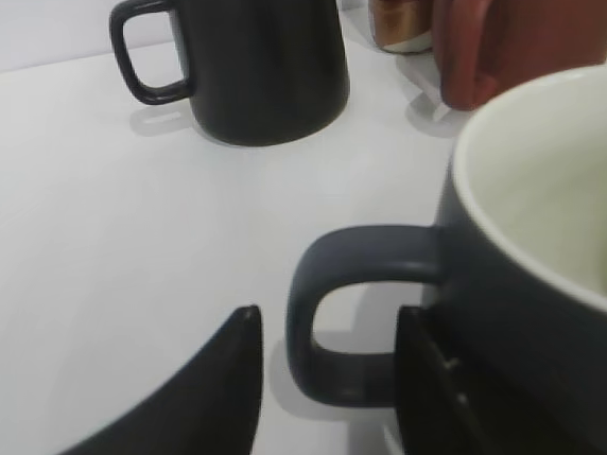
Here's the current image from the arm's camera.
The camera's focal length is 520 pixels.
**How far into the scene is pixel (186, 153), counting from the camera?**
274 millimeters

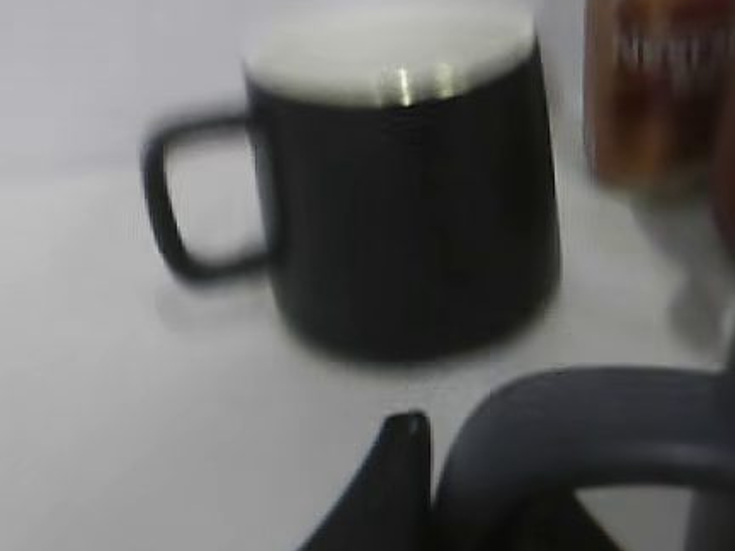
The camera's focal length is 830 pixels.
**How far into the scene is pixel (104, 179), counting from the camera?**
373 millimeters

